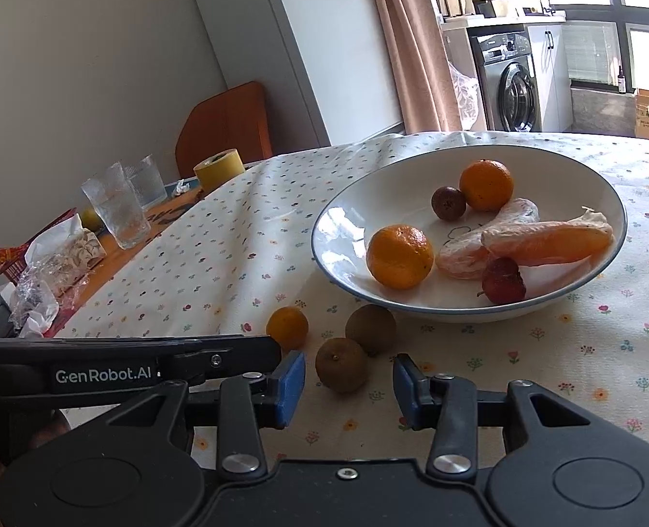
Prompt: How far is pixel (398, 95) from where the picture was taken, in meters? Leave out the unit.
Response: 1.133

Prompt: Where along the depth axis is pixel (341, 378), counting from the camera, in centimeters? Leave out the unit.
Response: 16.7

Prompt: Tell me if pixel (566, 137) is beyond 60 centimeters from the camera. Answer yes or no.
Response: no

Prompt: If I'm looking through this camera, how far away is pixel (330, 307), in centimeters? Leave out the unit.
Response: 23.4

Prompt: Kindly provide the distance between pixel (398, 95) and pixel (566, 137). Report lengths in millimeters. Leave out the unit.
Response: 892

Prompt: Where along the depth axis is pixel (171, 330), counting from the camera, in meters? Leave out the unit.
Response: 0.272

